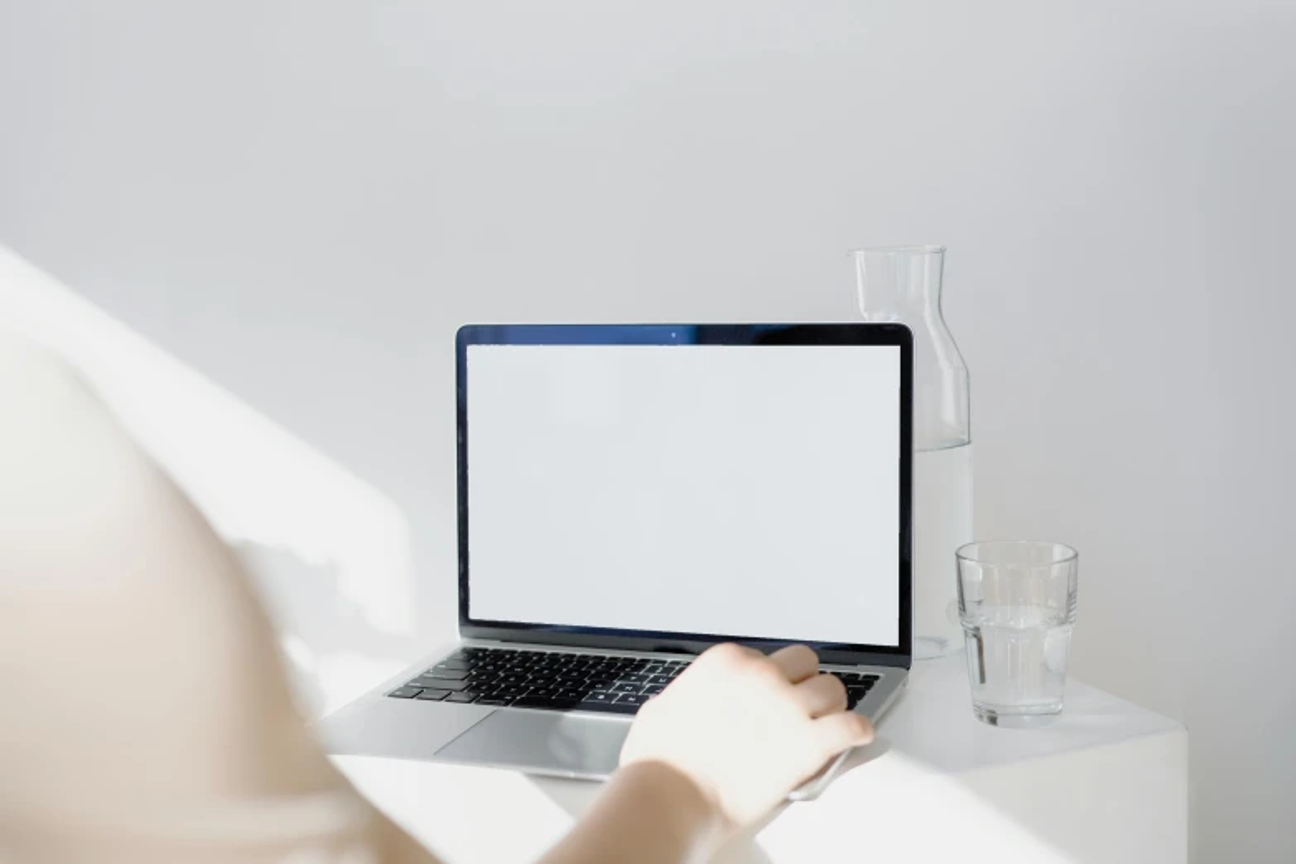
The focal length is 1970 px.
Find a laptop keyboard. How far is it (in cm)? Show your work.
Location: (560, 681)
Edge pixels: (388, 694), (874, 681)
Apparent size = √((874 - 388)² + (694 - 681)²) = 486 px
True size ≈ 29.6 cm
Distance from the camera = focal length · true size / apparent size = 1970 · 29.6 / 486 = 120.0 cm
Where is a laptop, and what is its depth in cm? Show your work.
Location: (657, 533)
Edge pixels: (325, 732), (911, 374)
Apparent size = √((911 - 325)² + (732 - 374)²) = 687 px
True size ≈ 43.2 cm
Distance from the camera = focal length · true size / apparent size = 1970 · 43.2 / 687 = 123.9 cm
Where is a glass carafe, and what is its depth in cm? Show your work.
Location: (934, 432)
Edge pixels: (907, 247), (950, 651)
Apparent size = √((950 - 907)² + (651 - 247)²) = 406 px
True size ≈ 26.0 cm
Distance from the camera = focal length · true size / apparent size = 1970 · 26.0 / 406 = 126.2 cm
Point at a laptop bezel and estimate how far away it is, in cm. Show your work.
Location: (687, 340)
Edge pixels: (459, 479), (912, 482)
Apparent size = √((912 - 459)² + (482 - 479)²) = 453 px
True size ≈ 28.7 cm
Distance from the camera = focal length · true size / apparent size = 1970 · 28.7 / 453 = 124.8 cm
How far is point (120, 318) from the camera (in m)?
1.476
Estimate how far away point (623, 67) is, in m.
1.423
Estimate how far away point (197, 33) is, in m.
1.447
